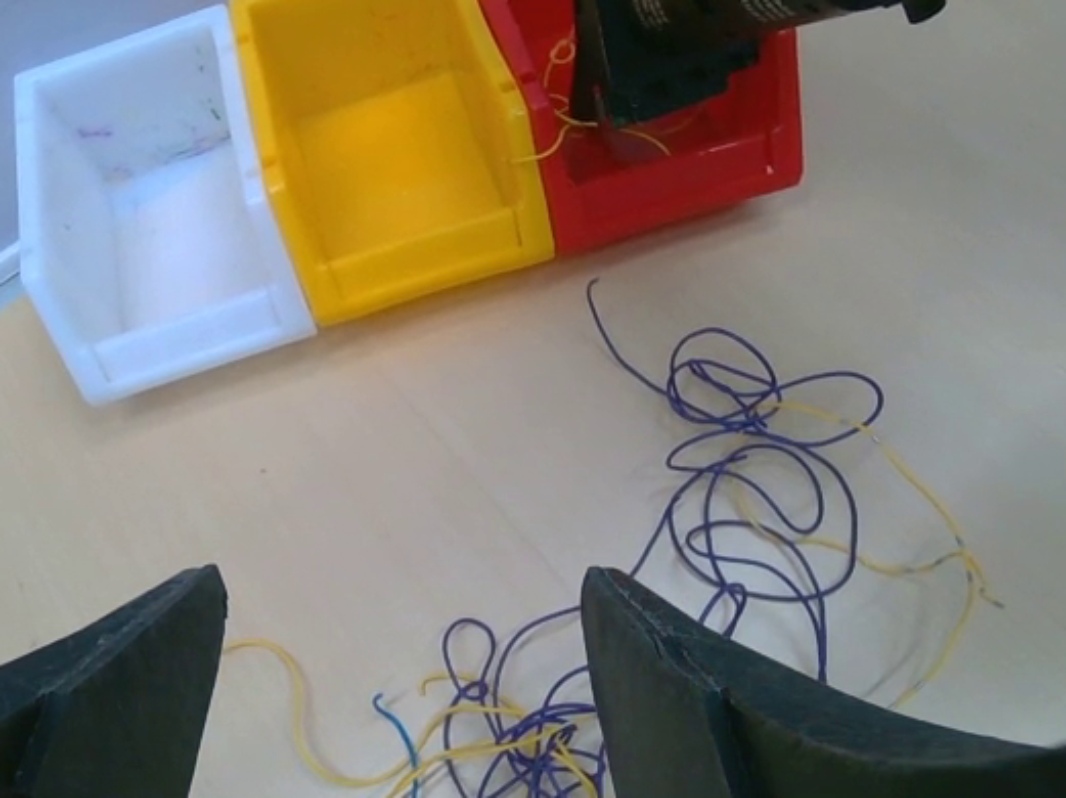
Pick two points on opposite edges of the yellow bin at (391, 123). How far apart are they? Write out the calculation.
True span: about 12.1 cm
Opposite edges: (263, 164), (524, 105)
Apparent span = sqrt((524 - 263)^2 + (164 - 105)^2) = 268 px
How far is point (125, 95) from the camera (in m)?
0.436
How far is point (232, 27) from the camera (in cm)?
40.6
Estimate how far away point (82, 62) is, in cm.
41.8
